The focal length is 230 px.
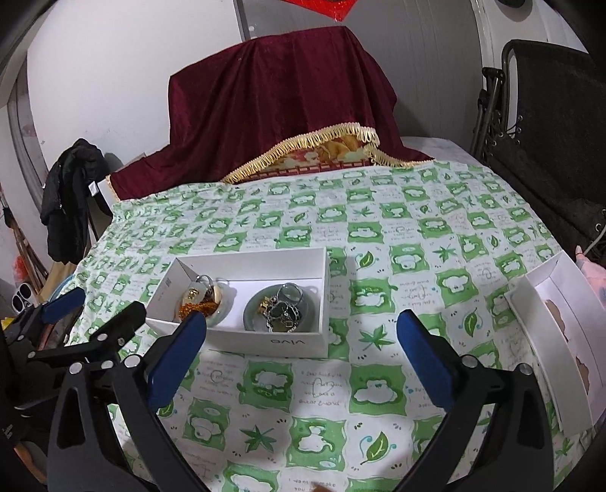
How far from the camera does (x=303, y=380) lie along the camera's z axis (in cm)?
17.1

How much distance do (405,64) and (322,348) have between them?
2.559 feet

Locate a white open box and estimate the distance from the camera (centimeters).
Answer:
(265, 343), 17.3 centimeters

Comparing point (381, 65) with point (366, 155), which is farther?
point (381, 65)

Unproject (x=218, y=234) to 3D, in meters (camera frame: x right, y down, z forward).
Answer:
(-0.132, -0.021, 0.356)

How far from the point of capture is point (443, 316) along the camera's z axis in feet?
0.60

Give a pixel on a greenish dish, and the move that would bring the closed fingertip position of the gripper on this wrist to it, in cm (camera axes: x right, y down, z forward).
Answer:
(252, 309), offset (-5.1, 2.6, 9.9)

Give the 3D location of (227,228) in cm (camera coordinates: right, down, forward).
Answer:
(-12.1, -3.1, 36.6)

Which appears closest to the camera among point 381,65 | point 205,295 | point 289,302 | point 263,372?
point 263,372

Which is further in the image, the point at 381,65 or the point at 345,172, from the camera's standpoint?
the point at 381,65

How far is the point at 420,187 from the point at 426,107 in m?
0.46

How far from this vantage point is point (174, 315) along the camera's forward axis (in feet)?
0.78

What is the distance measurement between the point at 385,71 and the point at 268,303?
0.72m

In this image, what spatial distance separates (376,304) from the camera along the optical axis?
212mm

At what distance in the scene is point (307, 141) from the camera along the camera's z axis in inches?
16.00

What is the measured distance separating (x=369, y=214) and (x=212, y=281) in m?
0.23

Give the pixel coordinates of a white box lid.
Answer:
(545,341)

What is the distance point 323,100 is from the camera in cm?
36.1

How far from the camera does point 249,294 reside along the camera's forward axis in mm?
253

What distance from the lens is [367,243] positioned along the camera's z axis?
0.898ft
